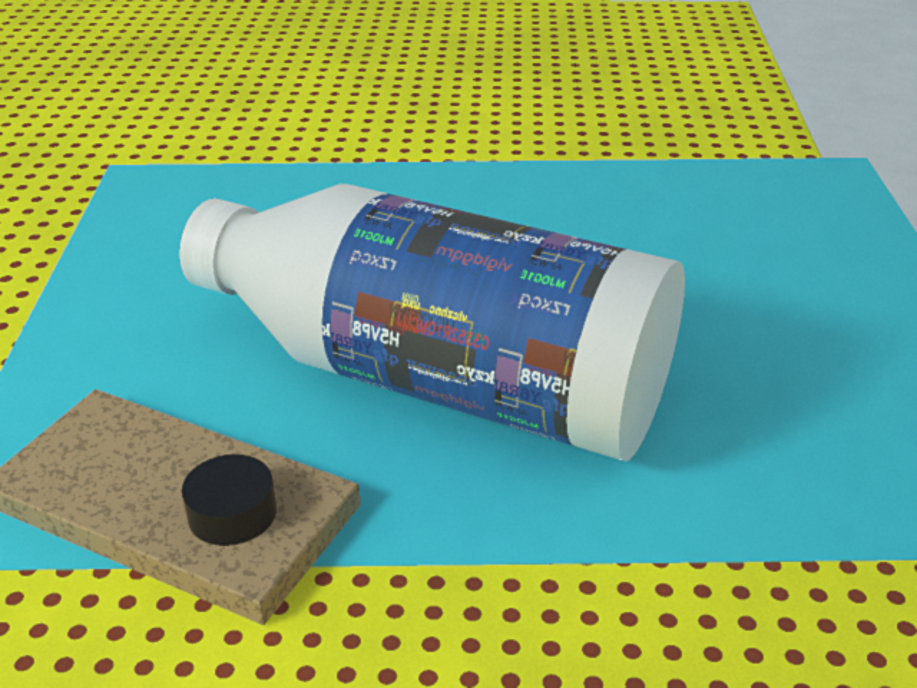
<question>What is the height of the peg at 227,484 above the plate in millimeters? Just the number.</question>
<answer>11</answer>
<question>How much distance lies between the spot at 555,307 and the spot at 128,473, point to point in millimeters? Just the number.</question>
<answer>129</answer>
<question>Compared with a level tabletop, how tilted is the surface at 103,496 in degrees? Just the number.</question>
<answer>0</answer>
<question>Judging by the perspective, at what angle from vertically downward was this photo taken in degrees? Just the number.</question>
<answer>53</answer>
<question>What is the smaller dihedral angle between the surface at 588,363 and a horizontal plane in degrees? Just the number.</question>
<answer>62</answer>
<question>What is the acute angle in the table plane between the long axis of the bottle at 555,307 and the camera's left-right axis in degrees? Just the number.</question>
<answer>26</answer>
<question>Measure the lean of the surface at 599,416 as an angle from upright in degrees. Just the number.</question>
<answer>0</answer>
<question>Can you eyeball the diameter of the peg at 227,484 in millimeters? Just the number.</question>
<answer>24</answer>
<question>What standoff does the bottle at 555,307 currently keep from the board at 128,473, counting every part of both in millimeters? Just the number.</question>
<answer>34</answer>
